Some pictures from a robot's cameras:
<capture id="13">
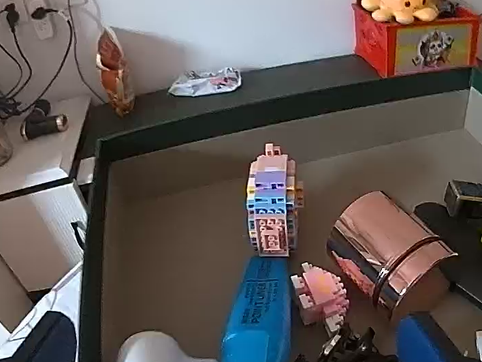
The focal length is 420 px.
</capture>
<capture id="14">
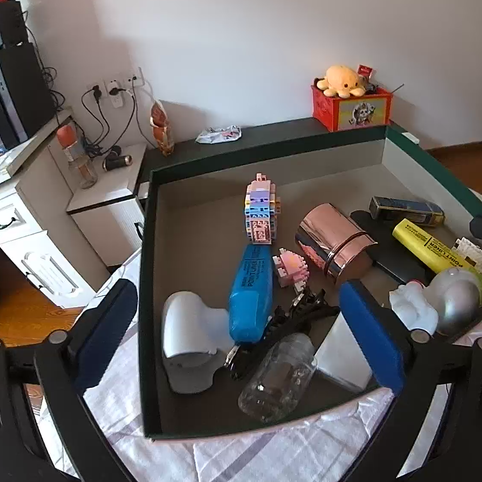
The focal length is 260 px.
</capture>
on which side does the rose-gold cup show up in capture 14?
right
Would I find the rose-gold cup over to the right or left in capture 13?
right
